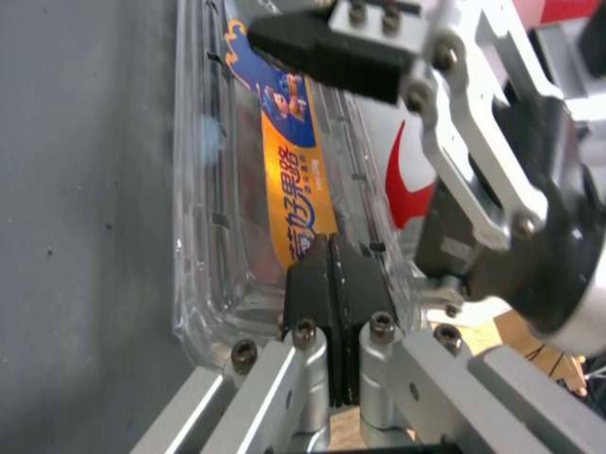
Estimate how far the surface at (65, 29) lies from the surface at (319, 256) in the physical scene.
It's about 0.123 m.
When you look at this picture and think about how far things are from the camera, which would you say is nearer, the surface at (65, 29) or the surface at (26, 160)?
The closer one is the surface at (26, 160).
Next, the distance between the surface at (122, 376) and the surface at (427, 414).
It's about 0.090 m.
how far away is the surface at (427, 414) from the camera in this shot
About 0.068 m from the camera.
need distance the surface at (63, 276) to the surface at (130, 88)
About 0.071 m.
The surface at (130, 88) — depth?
The depth is 0.135 m.
